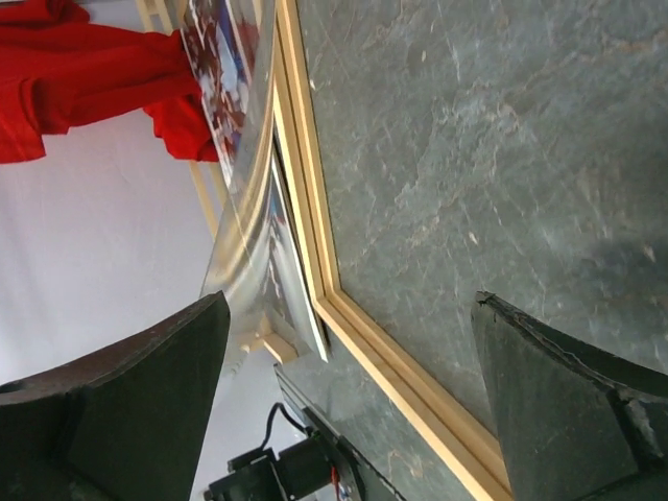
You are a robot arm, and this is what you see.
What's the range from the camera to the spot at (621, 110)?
It's about 11.0 cm away.
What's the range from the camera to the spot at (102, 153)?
It's about 75.5 cm away.
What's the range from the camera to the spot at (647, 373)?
It's about 8.0 cm away.
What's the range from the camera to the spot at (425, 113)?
It's about 18.6 cm away.
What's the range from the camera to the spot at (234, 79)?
It's about 43.9 cm away.
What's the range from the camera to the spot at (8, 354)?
It's about 72.6 cm away.
